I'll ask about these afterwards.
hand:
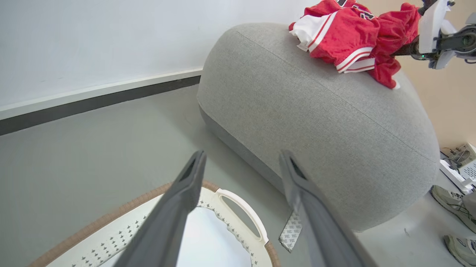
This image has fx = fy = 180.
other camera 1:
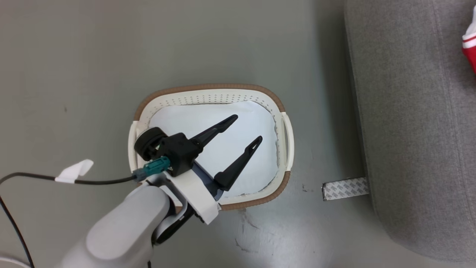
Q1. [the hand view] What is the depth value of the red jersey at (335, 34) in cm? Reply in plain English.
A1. 31.7 centimetres from the camera.

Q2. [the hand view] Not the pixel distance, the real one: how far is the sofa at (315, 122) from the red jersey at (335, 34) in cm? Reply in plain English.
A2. Somewhere around 16.2 centimetres.

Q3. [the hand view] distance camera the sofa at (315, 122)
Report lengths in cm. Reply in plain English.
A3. Approximately 34.9 centimetres.

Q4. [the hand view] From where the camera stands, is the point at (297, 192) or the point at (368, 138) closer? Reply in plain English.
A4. The point at (297, 192).

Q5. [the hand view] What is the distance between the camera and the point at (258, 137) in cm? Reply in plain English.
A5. The depth is 43.3 centimetres.

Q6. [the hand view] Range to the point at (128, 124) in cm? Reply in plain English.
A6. It's 52.7 centimetres away.

